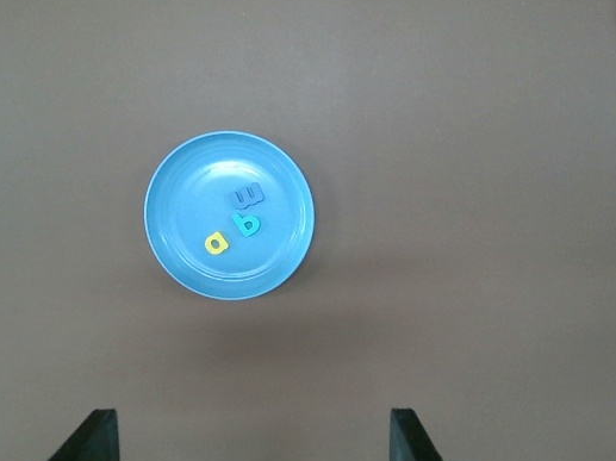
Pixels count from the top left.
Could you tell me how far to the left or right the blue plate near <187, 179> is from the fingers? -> left by 4.1 in
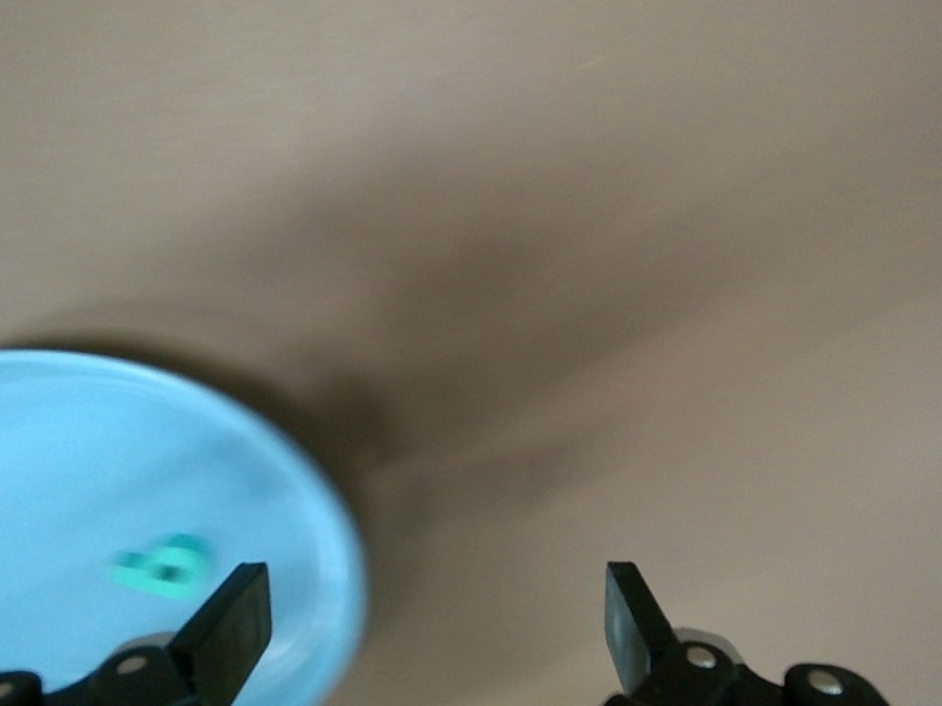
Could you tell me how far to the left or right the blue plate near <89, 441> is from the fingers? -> left by 5.0 in
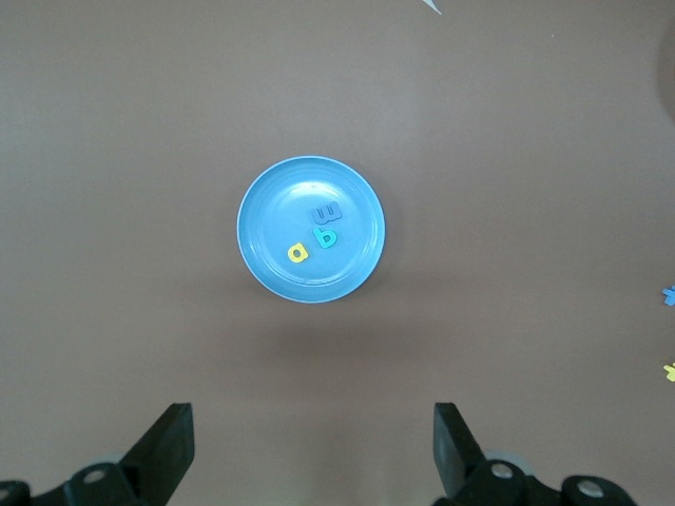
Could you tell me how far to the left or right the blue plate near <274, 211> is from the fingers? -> left by 3.2 in
